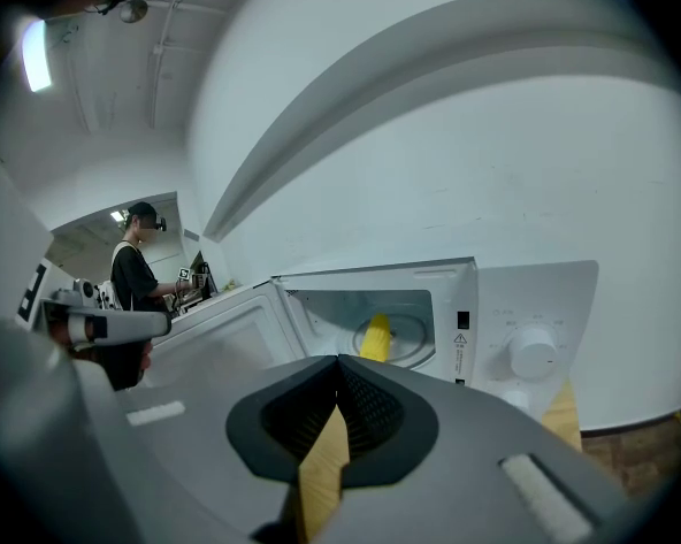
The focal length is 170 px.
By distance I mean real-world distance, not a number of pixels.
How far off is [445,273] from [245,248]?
1542 millimetres

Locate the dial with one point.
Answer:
[532, 353]

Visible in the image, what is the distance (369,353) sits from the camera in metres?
0.304

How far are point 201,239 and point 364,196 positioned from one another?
2212 millimetres

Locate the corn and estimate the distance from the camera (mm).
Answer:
(374, 334), 343 mm

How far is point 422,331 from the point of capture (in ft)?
1.184

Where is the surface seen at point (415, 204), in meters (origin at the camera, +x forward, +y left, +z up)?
(0.469, -0.221, 0.200)

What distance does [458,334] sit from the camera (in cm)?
16.2

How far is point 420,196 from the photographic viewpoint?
45.3cm

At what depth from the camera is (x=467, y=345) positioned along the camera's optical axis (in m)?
0.158

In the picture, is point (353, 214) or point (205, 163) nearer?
point (353, 214)

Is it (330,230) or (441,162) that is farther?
(330,230)

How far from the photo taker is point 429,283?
167 millimetres

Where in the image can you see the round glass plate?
(408, 327)

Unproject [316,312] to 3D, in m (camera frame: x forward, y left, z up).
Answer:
(0.444, 0.062, -0.106)

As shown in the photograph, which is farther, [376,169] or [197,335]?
[376,169]

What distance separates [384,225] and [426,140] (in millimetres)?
285

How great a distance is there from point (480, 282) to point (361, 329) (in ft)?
1.215

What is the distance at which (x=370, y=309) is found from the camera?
52.1 centimetres

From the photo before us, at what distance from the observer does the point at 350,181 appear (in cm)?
57.8
